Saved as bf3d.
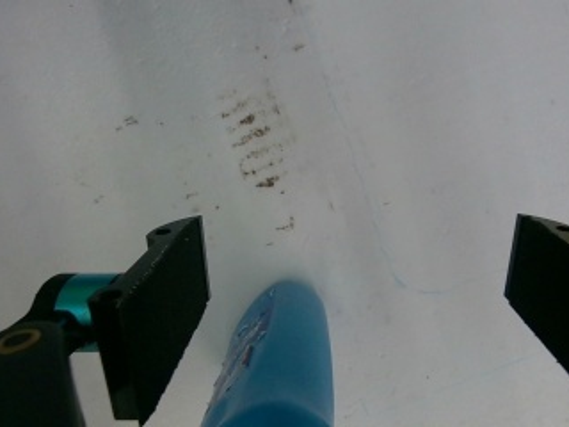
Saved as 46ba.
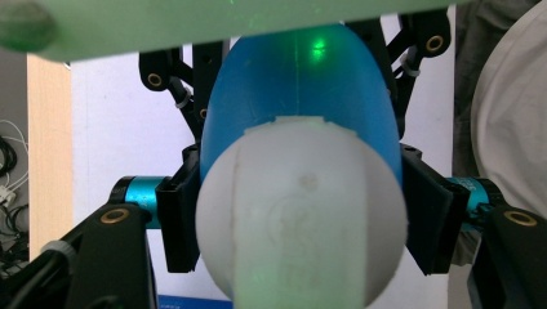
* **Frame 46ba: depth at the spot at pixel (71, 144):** 15.6 inches
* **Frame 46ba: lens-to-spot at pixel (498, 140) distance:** 12.9 inches
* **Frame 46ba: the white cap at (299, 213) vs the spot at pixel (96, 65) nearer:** The white cap at (299, 213)
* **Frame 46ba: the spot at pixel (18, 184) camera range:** 45.3 inches
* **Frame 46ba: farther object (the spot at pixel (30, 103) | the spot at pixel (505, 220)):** The spot at pixel (30, 103)
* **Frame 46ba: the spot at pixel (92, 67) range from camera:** 15.2 inches
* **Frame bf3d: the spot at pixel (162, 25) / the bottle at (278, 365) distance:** 9.3 inches
